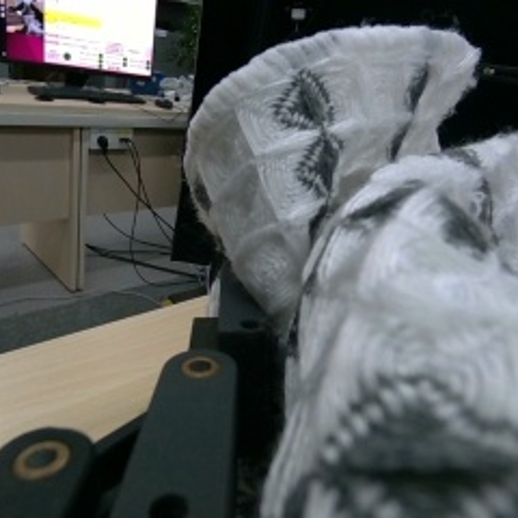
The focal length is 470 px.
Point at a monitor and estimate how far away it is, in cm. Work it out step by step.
Location: (80, 37)
Endpoints: (1, 42), (152, 42)
Apparent size = 152 − 1 = 151 px
True size ≈ 57.5 cm
Distance = focal length × true size ÷ apparent size = 470 × 57.5 ÷ 151 = 179.0 cm
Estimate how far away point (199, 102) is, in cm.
157.5
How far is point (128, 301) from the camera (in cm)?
189.7
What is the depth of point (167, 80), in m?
2.12
